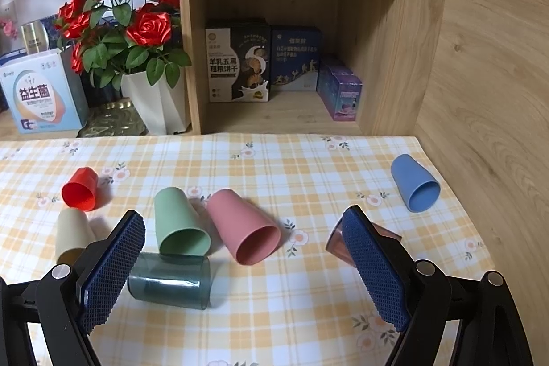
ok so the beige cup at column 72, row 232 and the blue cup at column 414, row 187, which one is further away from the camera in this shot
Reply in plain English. The blue cup is the farther one.
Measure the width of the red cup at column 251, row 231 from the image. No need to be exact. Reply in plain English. 63 mm
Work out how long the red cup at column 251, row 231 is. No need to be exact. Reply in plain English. It's about 119 mm long.
